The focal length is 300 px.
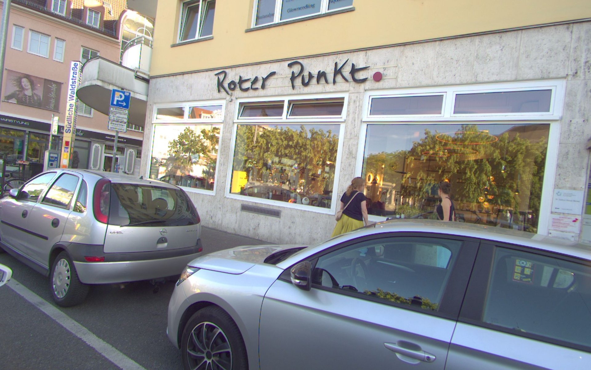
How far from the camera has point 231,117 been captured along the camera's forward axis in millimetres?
8260

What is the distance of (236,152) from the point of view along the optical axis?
834 cm

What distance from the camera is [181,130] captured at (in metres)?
11.1

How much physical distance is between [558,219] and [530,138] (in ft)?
15.5

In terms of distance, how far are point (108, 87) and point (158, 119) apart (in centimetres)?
162

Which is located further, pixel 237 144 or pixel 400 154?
pixel 400 154

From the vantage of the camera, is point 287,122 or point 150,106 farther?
point 150,106

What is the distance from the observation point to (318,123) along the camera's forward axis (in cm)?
694

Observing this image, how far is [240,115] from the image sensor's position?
8.19 metres

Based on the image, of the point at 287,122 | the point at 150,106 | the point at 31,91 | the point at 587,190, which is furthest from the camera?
the point at 31,91

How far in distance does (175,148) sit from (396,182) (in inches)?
322

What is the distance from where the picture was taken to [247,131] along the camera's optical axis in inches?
341

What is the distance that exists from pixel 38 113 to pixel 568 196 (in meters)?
29.0

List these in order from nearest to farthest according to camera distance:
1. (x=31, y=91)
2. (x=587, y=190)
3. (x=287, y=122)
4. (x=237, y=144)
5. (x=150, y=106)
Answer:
(x=587, y=190)
(x=287, y=122)
(x=237, y=144)
(x=150, y=106)
(x=31, y=91)

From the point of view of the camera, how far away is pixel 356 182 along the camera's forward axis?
5.71 meters

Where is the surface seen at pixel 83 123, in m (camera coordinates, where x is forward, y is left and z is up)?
(23.43, 16.46, 5.14)

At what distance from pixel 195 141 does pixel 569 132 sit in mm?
10710

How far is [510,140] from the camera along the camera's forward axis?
433 inches

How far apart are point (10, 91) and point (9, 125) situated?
7.13 ft

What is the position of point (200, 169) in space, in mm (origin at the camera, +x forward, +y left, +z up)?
(9082, 2892, 696)

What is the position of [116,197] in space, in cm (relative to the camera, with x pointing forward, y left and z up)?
(340, 202, -5)

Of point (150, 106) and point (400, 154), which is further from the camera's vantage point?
point (400, 154)

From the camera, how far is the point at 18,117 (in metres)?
21.0
